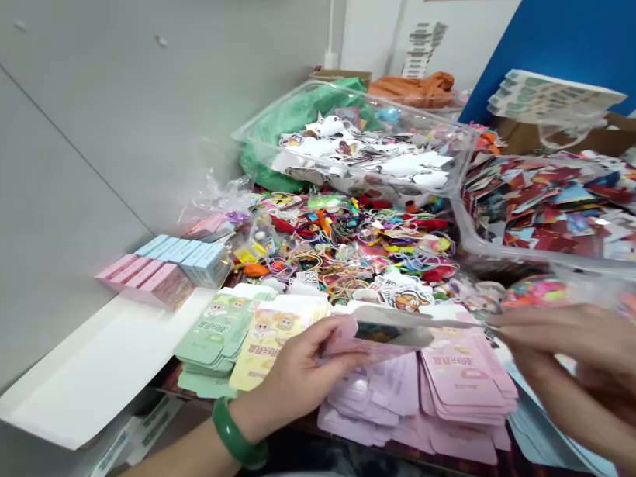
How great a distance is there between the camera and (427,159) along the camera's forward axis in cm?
52.8

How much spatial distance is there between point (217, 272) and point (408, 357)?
0.323 meters

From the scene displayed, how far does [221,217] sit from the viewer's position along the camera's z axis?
51.1cm

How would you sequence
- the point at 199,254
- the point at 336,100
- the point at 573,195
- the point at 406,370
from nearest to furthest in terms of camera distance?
the point at 406,370
the point at 199,254
the point at 573,195
the point at 336,100

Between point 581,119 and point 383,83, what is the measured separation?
102.3 cm

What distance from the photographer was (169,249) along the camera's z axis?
40.3 centimetres

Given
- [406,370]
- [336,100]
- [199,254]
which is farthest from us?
[336,100]

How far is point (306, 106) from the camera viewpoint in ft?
1.972

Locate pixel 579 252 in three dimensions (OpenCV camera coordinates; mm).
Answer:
(397, 28, 402)

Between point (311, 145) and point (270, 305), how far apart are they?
485mm

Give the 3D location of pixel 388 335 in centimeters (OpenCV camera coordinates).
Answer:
(6.7, 12.4, 24.2)

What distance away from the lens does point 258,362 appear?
0.974 feet

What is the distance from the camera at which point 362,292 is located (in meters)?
0.396

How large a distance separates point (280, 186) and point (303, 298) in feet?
1.359

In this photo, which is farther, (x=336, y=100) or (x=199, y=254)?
(x=336, y=100)

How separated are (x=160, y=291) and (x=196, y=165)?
0.980 metres

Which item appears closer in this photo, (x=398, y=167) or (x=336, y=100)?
(x=398, y=167)

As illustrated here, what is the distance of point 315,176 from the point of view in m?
0.542

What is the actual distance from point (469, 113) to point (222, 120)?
3.642 ft

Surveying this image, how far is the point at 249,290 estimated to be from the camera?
0.385 meters

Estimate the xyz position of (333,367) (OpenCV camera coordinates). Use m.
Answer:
(0.012, 0.151, 0.219)

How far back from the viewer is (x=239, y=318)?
1.124 ft
